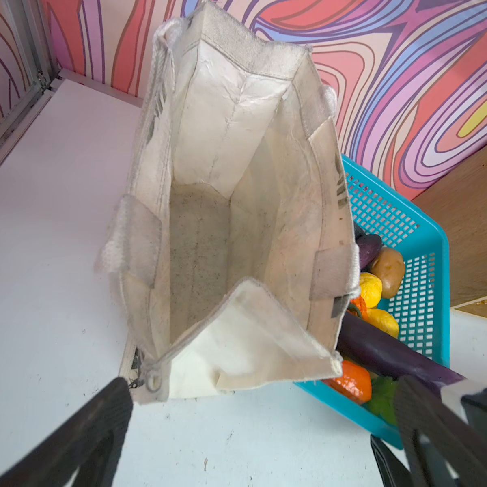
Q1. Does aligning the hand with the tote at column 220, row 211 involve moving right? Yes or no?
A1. No.

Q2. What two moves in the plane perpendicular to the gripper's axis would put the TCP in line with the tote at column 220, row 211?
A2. Left 0.063 metres / down 0.074 metres.

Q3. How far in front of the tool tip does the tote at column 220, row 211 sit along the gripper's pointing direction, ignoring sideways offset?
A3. 0.356 metres.

